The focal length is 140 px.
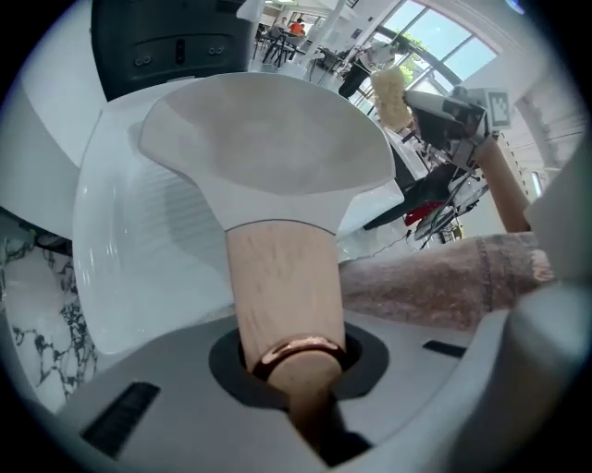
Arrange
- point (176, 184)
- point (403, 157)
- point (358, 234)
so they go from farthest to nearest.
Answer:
point (358, 234), point (403, 157), point (176, 184)

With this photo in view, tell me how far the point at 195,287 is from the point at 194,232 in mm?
74

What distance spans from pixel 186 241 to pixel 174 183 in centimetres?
11.3

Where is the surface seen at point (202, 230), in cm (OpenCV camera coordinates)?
(-12.7, -0.7, 16.8)

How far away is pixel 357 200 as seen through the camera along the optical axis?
11.53 inches

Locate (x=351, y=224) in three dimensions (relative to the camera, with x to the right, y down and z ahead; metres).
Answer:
(0.108, -0.022, 0.260)

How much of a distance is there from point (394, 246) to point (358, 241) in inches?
31.03

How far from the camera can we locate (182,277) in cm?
13.2

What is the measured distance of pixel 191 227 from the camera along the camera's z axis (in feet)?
0.539

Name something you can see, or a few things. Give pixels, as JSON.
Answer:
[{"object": "scrubber", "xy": [391, 93]}]

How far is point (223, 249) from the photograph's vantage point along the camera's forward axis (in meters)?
0.167

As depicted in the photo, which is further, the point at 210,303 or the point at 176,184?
the point at 176,184

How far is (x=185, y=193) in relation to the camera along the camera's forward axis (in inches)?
7.11

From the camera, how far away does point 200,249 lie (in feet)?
0.511

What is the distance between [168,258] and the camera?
5.34 inches

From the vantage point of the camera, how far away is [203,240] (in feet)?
0.536

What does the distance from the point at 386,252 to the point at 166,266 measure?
1973mm

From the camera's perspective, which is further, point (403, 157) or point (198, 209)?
point (403, 157)
